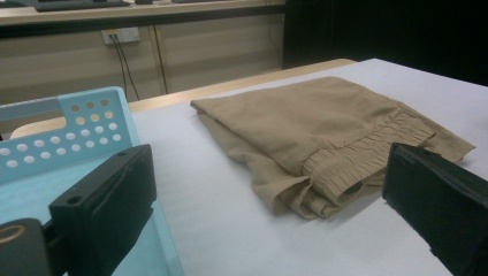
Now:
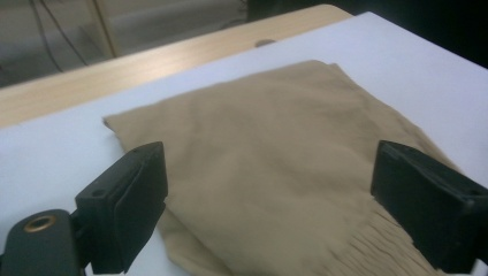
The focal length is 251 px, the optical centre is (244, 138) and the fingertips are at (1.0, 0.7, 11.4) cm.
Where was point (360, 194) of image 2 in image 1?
[355, 131]
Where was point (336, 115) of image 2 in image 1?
[341, 99]
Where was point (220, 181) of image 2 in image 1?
[261, 122]
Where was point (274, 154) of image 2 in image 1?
[297, 116]
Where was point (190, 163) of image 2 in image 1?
[243, 116]
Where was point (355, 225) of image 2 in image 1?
[349, 142]
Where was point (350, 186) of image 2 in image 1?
[348, 128]
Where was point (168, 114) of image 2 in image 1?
[229, 100]
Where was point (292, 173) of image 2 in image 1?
[309, 122]
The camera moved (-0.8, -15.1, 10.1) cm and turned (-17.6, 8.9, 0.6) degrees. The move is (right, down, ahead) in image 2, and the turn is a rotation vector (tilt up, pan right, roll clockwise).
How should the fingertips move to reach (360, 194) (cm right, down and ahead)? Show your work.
In image 1: (355, 131)
Lens distortion: small
With the camera's turn undone = (355, 131) rotated by (17.6, -8.9, -0.6) degrees = (315, 52)
Disparity in y = 52 - 194 = -142 px
Pixels from centre = 52 - 138 = -86 px
Depth = (focal length * move down - pixels from centre * move ahead) / disparity = (251 * (-15.1) - (-86) * 10.1) / (-142) = (-3790.1 - (-868.6)) / (-142) = -2921.5 / (-142) = 20.6 cm
Right of the camera = (x - centre x) * depth / focal length = (360 - 244) * 20.6 / 251 = 9.5 cm
Down from the camera = (y - centre y) * depth / focal length = (194 - 138) * 20.6 / 251 = 4.6 cm
From the fingertips = (right, down, depth) - fingertips = (9.5, 4.6, 20.6) - (1.0, 0.7, 11.4) = (8.5, 3.9, 9.2) cm
Between the fingers? no
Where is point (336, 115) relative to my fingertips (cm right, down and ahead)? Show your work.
In image 1: (341, 99)
Lens distortion: small
With the camera's turn undone = (341, 99) rotated by (17.6, -8.9, -0.6) degrees = (305, 16)
Disparity in y = 16 - 115 = -99 px
Pixels from centre = 16 - 138 = -122 px
Depth = (focal length * move down - pixels from centre * move ahead) / disparity = (251 * (-15.1) - (-122) * 10.1) / (-99) = (-3790.1 - (-1232.2)) / (-99) = -2557.9 / (-99) = 25.8 cm
Right of the camera = (x - centre x) * depth / focal length = (336 - 244) * 25.8 / 251 = 9.5 cm
Down from the camera = (y - centre y) * depth / focal length = (115 - 138) * 25.8 / 251 = -2.4 cm
From the fingertips = (right, down, depth) - fingertips = (9.5, -2.4, 25.8) - (1.0, 0.7, 11.4) = (8.5, -3.1, 14.4) cm
Between the fingers? no
